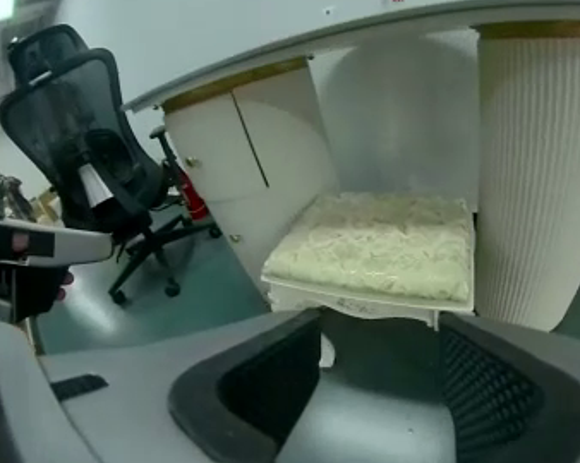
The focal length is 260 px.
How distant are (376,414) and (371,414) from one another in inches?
0.48

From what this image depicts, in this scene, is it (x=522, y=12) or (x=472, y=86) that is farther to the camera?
(x=472, y=86)

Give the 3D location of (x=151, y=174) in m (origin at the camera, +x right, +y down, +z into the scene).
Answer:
(-0.602, -0.226, 1.105)

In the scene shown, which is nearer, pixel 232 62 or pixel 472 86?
pixel 232 62

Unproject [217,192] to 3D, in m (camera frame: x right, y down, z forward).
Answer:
(-0.172, -0.087, 0.622)

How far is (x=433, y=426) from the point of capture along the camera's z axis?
465mm

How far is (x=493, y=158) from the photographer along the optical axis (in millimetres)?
346

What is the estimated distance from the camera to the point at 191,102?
19.25 inches

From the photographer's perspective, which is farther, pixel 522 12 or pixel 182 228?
pixel 182 228

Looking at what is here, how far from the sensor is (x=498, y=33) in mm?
207

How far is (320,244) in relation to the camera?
1.470ft

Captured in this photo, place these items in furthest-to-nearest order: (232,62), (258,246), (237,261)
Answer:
(237,261) > (258,246) > (232,62)

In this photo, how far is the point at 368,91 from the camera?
0.762 metres

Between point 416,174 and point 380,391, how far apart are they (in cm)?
71.7

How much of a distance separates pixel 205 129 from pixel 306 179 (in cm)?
25.2

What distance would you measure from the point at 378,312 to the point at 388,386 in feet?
1.119

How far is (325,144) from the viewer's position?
66.6 cm

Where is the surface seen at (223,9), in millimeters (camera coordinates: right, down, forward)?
(-330, -863, 852)

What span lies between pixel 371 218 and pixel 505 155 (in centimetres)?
26.1

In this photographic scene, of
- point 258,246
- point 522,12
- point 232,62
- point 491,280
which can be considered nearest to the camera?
point 522,12

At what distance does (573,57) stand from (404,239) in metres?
0.357

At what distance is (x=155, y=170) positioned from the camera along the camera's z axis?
44.03 inches

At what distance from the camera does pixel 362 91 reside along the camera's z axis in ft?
2.535
